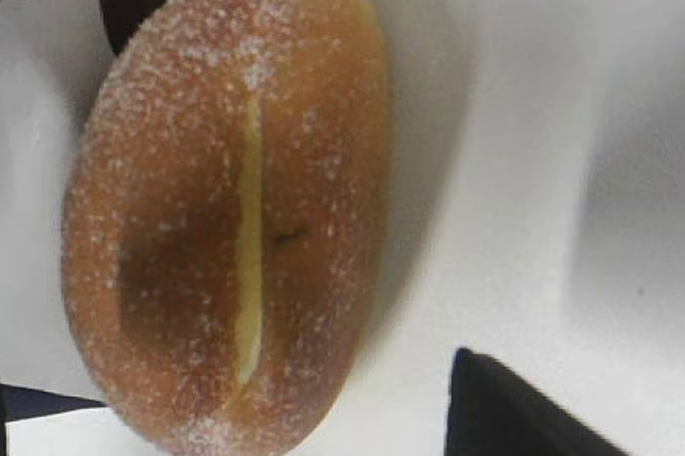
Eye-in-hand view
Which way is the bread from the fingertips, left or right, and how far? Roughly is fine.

right: 1 mm

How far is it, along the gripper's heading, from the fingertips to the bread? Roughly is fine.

31 mm

